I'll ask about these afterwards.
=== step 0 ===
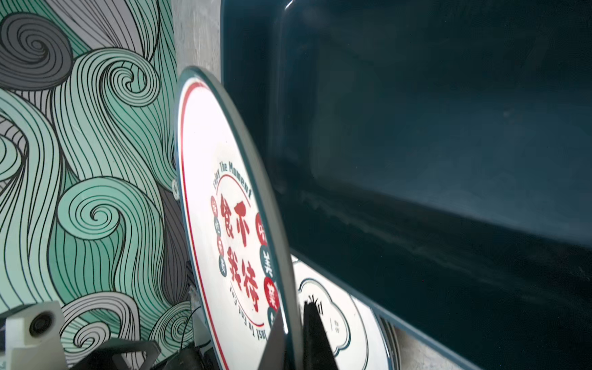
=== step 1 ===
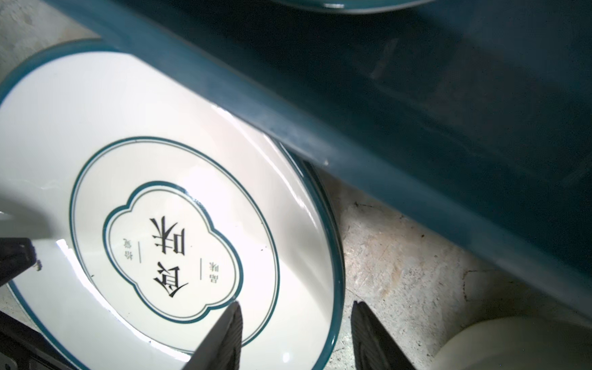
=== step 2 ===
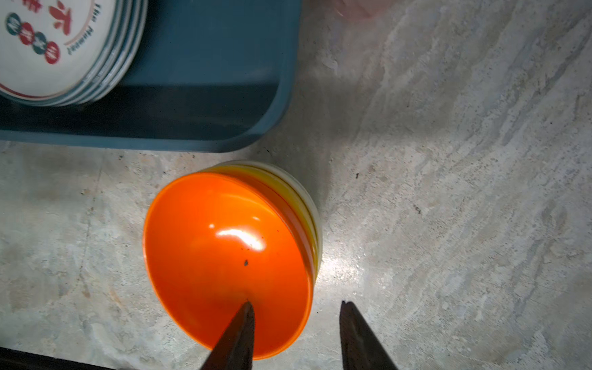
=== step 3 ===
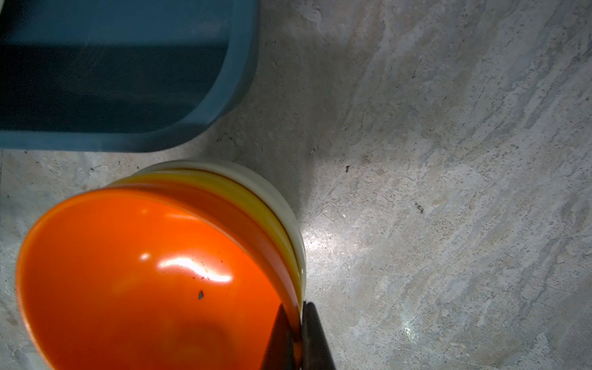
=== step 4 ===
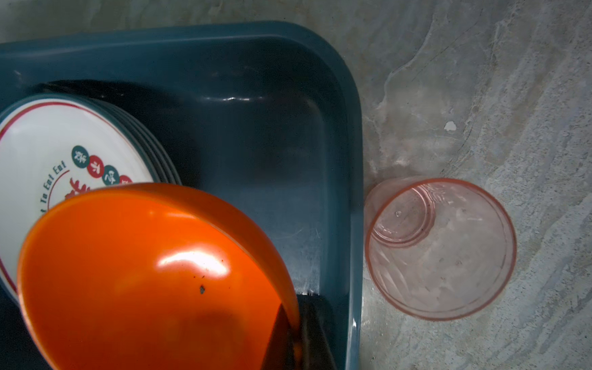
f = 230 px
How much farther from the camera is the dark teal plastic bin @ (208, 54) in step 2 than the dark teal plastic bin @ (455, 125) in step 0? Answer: 4.7 centimetres.
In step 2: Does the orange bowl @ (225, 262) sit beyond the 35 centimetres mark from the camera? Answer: No.
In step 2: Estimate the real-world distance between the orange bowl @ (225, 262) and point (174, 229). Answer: 4.0 centimetres.
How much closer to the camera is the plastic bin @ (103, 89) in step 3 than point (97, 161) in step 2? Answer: 9.5 centimetres.
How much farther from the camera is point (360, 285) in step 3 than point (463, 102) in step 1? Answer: 8.7 centimetres.
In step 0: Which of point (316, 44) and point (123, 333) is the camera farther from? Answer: Point (123, 333).
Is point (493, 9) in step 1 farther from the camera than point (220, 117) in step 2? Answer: No.
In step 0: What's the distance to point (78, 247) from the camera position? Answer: 52.5 centimetres.
